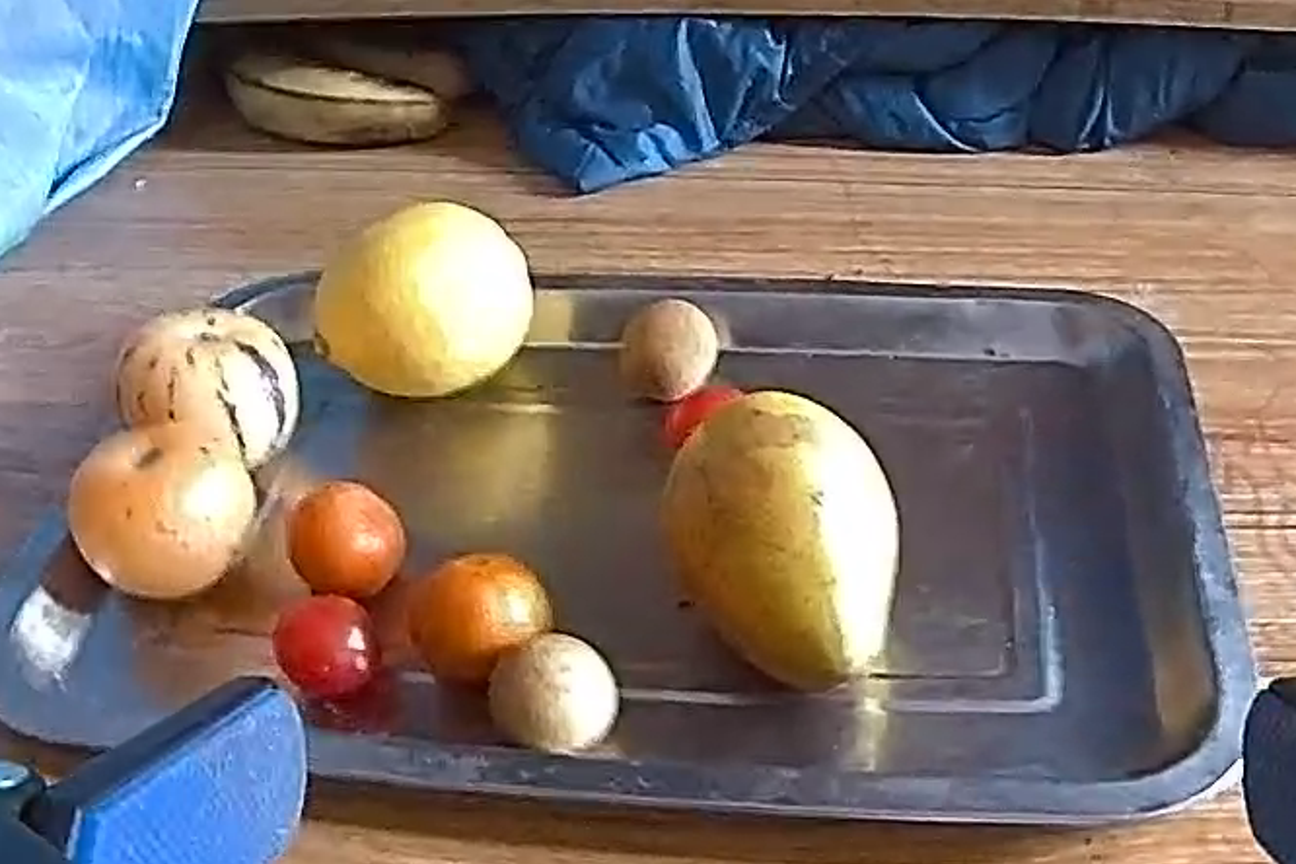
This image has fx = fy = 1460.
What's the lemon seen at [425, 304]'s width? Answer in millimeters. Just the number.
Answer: 59
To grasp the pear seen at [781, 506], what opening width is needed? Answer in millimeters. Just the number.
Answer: 50
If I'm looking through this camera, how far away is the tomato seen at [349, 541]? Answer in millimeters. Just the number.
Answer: 334
